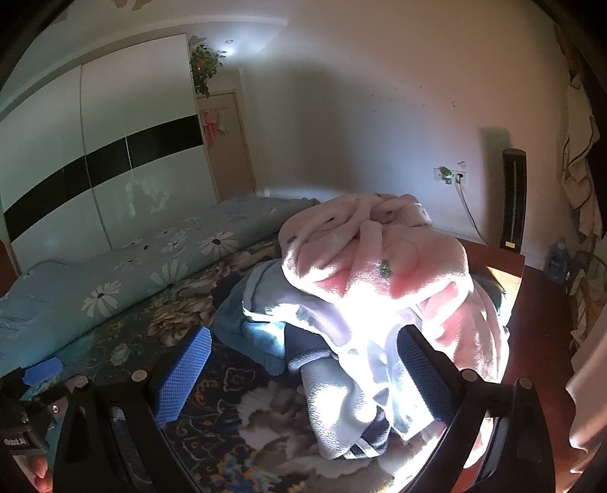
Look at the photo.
What is the direct line distance between the fluffy pink fleece garment located at (379, 258) and the surface at (321, 368)? [metres]
Roughly 0.101 m in a straight line.
Need depth of the surface at (222, 256) from the camera. [metres]
It's roughly 0.697 m from the lens.
Is the surface at (110, 242) further away from the camera than the fluffy pink fleece garment located at (379, 258)?
yes
In the actual world, the surface at (110, 242) is how far from the surface at (469, 108)? [metres]
Looks like 2.617 m.
